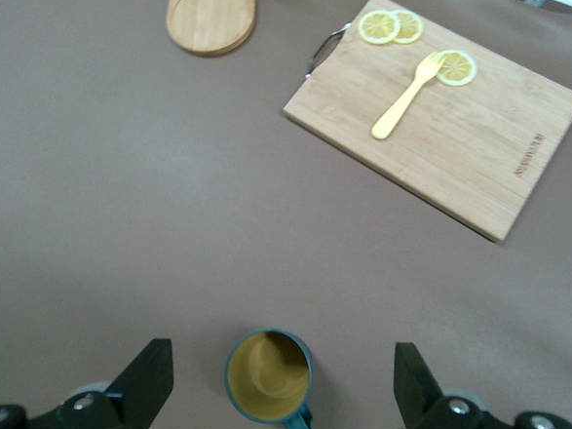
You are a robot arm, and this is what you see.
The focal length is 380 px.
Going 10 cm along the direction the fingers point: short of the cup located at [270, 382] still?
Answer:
yes
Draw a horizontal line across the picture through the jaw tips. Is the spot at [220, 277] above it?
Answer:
yes
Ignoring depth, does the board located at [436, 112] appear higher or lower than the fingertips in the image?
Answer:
higher
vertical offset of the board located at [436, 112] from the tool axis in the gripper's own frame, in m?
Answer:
up 0.174 m
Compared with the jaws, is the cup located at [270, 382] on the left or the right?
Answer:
left
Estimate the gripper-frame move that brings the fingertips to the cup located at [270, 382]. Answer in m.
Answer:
left 0.032 m / down 0.142 m / forward 0.245 m
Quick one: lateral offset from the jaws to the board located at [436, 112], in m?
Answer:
right 0.181 m
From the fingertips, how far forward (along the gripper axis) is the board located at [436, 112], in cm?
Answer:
35.5 cm
